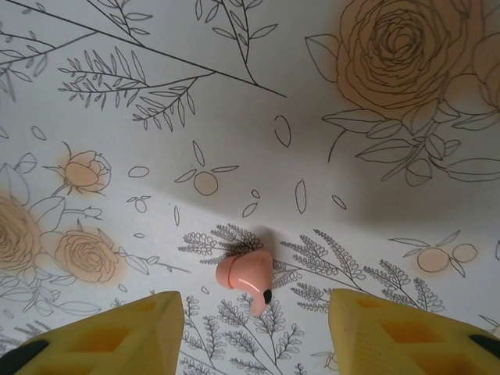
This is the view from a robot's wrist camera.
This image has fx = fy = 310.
The Euclidean distance from the gripper fingertips to the earbud at pixel (x=247, y=273) is 18 mm.
